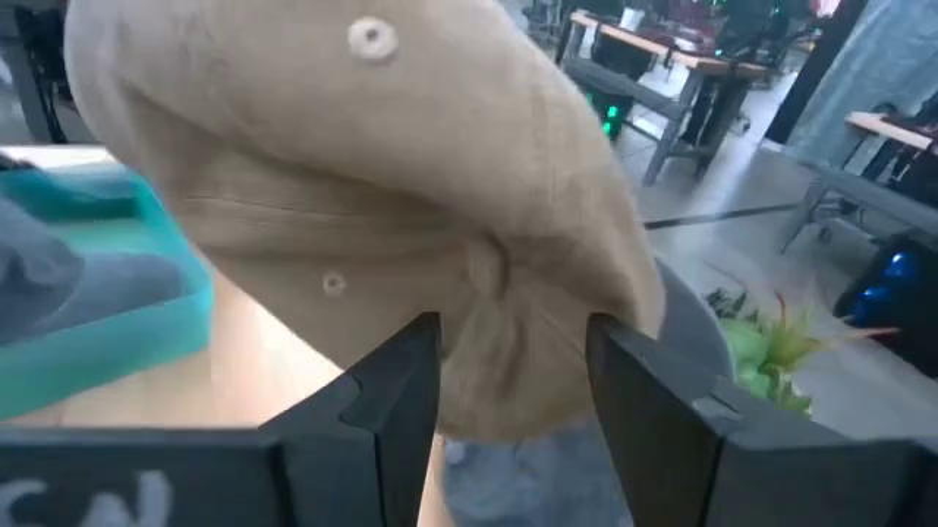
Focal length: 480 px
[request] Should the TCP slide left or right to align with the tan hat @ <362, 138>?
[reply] left
